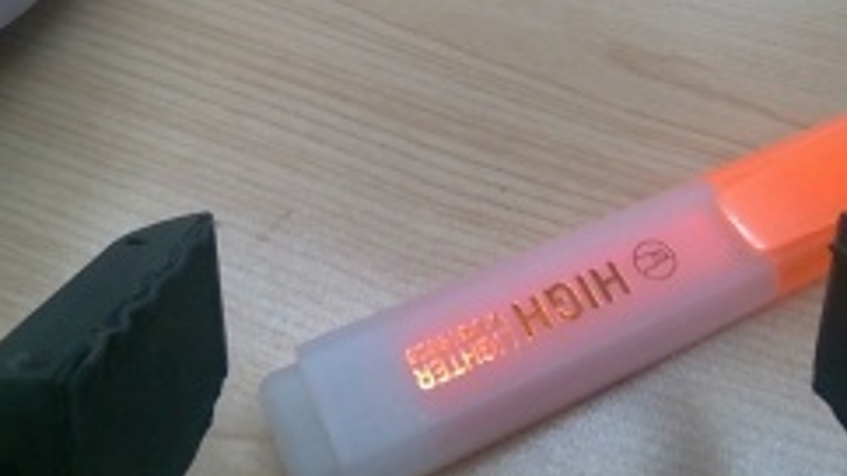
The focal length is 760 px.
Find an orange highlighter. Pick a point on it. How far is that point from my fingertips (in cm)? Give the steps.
Where the fingertips would meet: pixel (513, 253), depth ≈ 11.2 cm
Orange highlighter: pixel (446, 372), depth ≈ 11.3 cm
Forward = object depth − fingertip depth = 11.3 − 11.2 = 0.1 cm
Right of the fingertips ≈ -1.0 cm
Down from the fingertips ≈ 1.8 cm
Total distance = √(forward² + right² + down²) = √(0.1² + (-1.0)² + 1.8²) = 2.1 cm
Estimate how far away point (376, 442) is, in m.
0.109
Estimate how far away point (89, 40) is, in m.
0.161
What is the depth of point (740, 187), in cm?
12.9
